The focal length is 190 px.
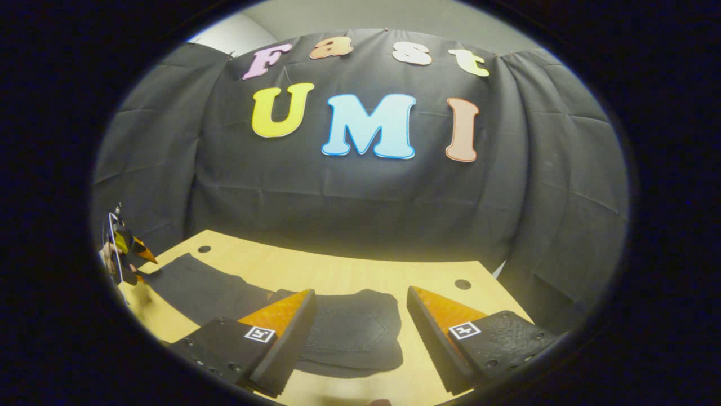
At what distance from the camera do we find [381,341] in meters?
0.204

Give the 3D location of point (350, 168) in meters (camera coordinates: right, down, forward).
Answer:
(-0.044, -0.173, 0.696)

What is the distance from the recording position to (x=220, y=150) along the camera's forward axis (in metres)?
0.723

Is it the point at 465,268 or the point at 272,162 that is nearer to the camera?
the point at 465,268

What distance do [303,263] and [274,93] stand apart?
909 millimetres

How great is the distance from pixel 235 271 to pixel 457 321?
0.550 m

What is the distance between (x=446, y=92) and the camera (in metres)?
0.556

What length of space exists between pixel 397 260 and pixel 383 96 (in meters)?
0.802

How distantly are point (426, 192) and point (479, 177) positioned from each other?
0.808 feet

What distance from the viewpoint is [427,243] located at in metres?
0.717

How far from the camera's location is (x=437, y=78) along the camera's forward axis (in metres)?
0.546

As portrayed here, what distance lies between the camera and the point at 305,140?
70.3cm

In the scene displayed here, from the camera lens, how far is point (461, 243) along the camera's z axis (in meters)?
0.691

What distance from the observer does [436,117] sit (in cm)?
59.3

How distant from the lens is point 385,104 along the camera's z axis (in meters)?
0.618

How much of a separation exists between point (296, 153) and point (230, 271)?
589mm

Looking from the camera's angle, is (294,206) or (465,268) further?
(294,206)

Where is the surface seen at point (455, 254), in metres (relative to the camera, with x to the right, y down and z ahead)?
(0.421, 0.239, 0.706)

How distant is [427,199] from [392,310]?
513 mm

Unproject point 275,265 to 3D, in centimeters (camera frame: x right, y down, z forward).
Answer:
(-26.4, 20.0, 48.2)
